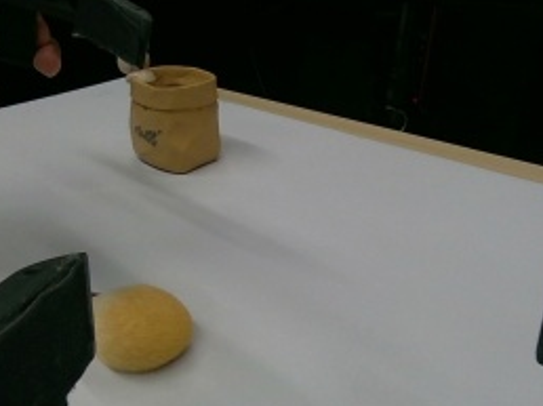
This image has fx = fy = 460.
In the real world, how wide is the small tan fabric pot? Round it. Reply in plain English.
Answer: Around 8 centimetres across.
